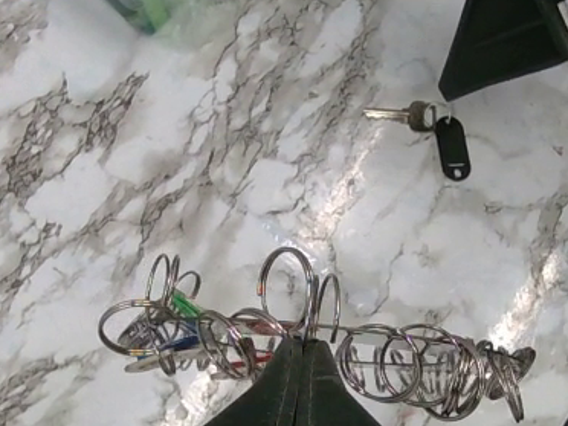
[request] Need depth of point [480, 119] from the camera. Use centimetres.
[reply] 43.6 cm
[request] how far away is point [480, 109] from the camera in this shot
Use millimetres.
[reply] 439 mm
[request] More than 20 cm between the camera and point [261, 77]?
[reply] yep
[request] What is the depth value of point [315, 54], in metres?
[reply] 0.450 m
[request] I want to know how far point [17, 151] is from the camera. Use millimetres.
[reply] 428 mm
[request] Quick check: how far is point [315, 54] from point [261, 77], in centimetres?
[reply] 4.3 cm
